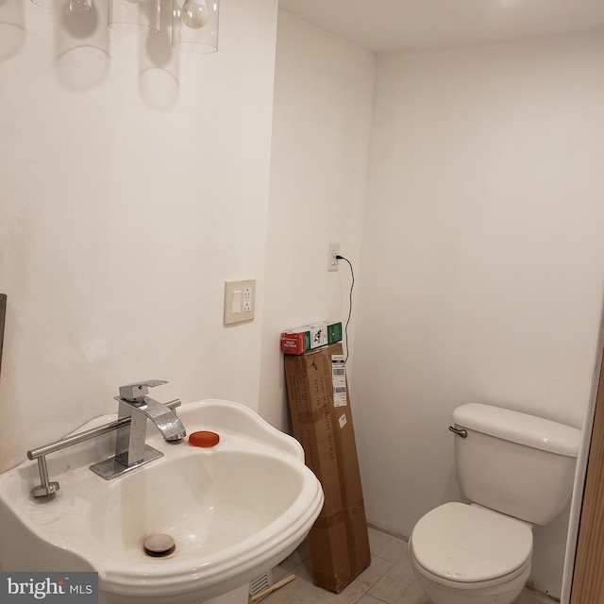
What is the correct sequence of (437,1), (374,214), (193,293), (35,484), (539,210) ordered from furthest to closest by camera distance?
(374,214) > (539,210) > (437,1) > (193,293) > (35,484)

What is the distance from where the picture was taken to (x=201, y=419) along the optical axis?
1.47m

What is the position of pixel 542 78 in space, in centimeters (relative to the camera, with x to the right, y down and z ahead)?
(88, -81, 202)

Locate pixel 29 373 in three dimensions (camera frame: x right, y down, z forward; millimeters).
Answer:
(-559, 146, 1135)

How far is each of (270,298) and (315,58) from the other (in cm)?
92

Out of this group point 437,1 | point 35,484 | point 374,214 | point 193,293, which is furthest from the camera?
point 374,214

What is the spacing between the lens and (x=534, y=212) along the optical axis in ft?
6.81

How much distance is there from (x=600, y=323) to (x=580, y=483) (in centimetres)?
14

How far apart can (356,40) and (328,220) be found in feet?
2.34

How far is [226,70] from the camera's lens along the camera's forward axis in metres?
1.43

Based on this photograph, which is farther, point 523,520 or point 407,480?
point 407,480

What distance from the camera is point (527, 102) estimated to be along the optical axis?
2055mm

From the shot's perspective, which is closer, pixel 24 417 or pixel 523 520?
pixel 24 417

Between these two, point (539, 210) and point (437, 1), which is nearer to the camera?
point (437, 1)

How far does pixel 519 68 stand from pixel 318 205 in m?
0.90

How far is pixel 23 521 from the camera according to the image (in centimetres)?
101

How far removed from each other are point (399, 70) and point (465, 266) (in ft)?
2.87

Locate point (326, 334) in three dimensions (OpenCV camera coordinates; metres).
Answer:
(0.10, 0.13, 2.27)

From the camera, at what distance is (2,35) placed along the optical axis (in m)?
1.01

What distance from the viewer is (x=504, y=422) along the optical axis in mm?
2045

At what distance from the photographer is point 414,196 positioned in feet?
7.68

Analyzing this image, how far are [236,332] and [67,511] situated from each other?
0.67m

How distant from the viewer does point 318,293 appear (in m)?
2.31
